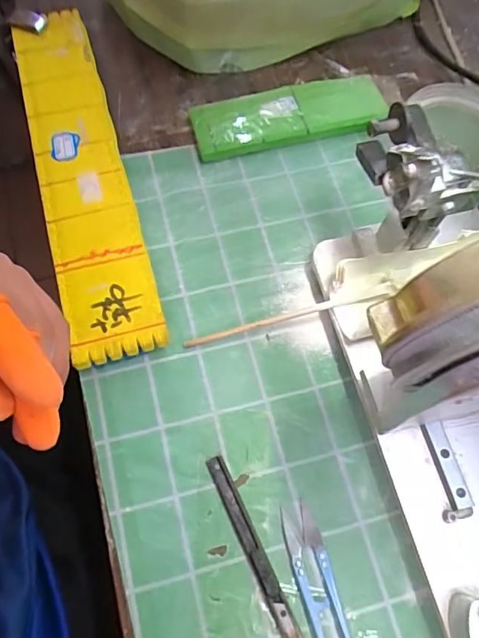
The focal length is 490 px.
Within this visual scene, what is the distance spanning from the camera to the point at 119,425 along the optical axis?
0.346 m

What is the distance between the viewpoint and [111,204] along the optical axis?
38.2 centimetres

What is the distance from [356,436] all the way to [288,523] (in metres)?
0.077

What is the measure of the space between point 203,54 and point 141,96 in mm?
69

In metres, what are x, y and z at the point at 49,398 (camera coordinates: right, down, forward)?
(-0.077, 0.032, 0.199)

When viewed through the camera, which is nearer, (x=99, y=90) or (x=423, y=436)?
(x=423, y=436)

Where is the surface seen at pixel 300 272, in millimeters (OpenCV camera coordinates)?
(50, -38, 394)

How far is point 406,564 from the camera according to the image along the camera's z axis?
0.321 metres

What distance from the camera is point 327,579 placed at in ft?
1.020

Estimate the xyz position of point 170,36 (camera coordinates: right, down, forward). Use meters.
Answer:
(-0.064, -0.260, 0.445)

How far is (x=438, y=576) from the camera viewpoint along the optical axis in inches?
11.86

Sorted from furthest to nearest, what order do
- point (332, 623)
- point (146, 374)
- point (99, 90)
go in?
point (99, 90) → point (146, 374) → point (332, 623)

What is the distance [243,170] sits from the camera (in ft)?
1.402

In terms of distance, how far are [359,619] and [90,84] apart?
1.518 ft

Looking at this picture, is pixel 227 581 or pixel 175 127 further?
pixel 175 127

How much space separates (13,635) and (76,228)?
28.5 centimetres

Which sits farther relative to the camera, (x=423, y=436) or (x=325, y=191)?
(x=325, y=191)

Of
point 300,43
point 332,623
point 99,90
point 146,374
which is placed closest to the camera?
point 332,623

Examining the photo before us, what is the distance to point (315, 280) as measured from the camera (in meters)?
0.396

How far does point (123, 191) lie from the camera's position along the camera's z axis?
39.1 cm

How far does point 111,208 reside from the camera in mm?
377

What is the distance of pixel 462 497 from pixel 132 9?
0.480 m

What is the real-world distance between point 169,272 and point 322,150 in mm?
186
